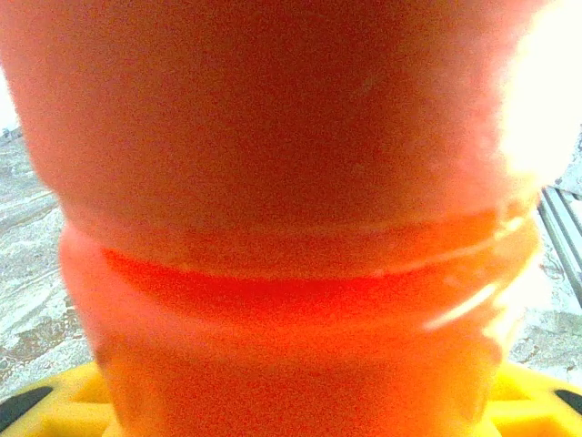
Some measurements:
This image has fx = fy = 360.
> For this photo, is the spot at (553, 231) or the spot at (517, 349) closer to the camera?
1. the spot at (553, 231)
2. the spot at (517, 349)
2. the spot at (517, 349)
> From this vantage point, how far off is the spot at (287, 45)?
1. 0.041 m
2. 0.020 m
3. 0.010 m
1. 0.041 m
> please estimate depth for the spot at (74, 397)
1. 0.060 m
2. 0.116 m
1. 0.060 m
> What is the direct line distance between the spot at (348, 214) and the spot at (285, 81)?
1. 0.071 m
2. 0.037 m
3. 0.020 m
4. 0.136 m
3. 0.020 m
